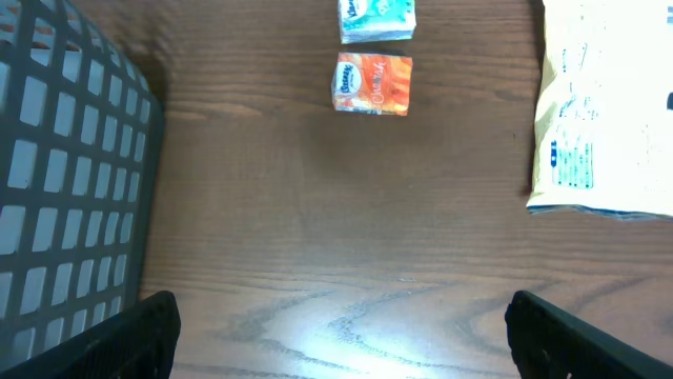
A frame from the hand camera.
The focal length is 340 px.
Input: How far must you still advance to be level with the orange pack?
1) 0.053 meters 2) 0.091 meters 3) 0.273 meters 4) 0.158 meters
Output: 3) 0.273 meters
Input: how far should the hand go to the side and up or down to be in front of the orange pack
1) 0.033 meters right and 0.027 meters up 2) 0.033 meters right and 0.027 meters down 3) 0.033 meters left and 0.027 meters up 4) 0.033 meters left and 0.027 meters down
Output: 1) 0.033 meters right and 0.027 meters up
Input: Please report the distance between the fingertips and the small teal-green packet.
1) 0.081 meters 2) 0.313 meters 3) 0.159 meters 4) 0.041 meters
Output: 2) 0.313 meters
